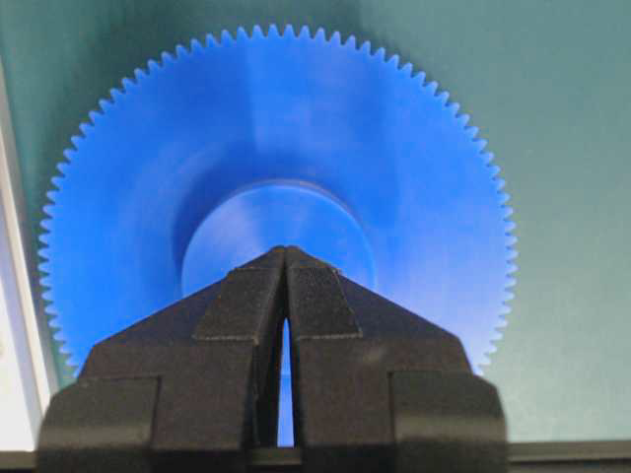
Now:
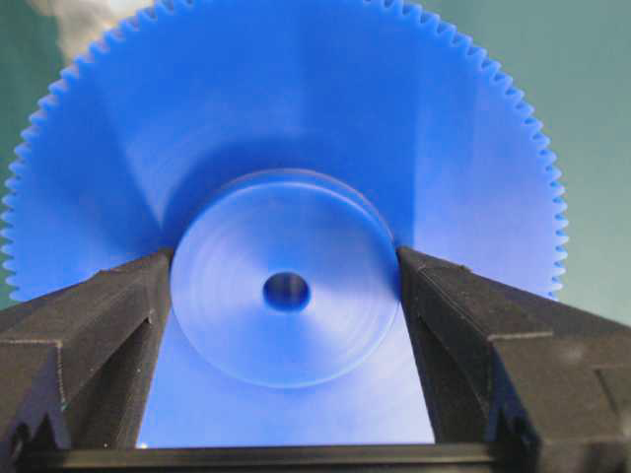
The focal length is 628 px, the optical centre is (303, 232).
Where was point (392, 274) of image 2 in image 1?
moved
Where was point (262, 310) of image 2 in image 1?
out of view
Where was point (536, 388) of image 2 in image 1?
on the gripper
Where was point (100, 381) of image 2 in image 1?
on the gripper
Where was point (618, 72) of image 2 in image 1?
out of view
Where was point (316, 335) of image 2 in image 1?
out of view
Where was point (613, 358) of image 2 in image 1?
on the gripper
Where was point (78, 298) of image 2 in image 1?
on the gripper
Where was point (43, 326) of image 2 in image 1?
on the gripper
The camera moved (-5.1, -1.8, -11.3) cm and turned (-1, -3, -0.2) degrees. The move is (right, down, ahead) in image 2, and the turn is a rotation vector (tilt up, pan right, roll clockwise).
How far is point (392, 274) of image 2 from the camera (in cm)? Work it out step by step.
Same point in image 1: it moved, so can't triangulate
Estimated depth ≈ 16.1 cm
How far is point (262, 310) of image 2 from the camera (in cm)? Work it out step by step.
Same point in image 1: out of view, so can't triangulate
Estimated depth ≈ 16.5 cm
